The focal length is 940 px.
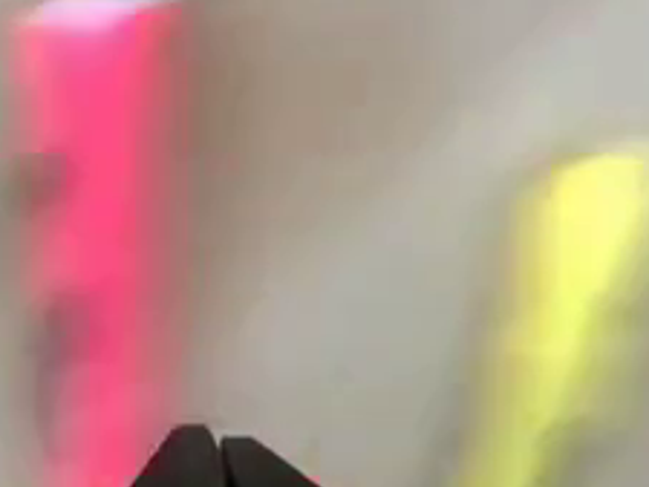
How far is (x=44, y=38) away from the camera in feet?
0.455

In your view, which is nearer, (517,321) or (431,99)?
(431,99)

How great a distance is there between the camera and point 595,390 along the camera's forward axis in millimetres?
187

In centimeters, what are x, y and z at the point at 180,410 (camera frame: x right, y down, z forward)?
(-2.7, 3.1, 17.0)

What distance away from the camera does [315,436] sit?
0.586ft

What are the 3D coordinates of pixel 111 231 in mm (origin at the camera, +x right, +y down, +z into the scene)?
(-36, -2, 153)

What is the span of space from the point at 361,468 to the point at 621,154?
0.239 ft

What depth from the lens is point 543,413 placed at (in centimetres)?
18.6

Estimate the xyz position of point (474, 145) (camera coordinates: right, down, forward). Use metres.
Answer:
(0.023, -0.016, 0.161)

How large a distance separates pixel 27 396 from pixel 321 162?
0.067 m

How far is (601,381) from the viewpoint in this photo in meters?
0.186

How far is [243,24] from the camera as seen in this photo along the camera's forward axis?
0.476 feet

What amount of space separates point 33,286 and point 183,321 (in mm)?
27

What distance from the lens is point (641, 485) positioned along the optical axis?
0.653ft

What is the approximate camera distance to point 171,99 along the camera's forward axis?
147mm

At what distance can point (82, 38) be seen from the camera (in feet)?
0.457

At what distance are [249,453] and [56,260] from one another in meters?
0.070

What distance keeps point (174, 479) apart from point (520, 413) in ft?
0.362
